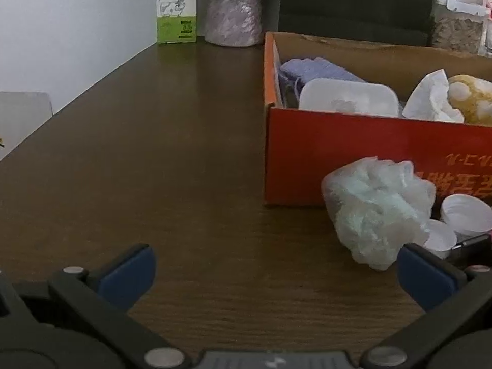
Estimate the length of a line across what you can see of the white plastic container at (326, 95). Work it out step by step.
Real size ≈ 6.4 cm
Edges: (300, 93), (398, 101)
Apparent size = √((398 − 300)² + (101 − 93)²) = 98 px
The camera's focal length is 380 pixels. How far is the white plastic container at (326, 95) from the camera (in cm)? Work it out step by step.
Distance from the camera = focal length × real size / apparent size = 380 × 6.4 / 98 = 24.8 cm
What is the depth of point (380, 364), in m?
0.06
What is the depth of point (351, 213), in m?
0.19
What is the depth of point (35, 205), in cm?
23.6
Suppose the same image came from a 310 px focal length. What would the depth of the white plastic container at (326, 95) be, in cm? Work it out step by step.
Distance from the camera = focal length × real size / apparent size = 310 × 6.4 / 98 = 20.2 cm
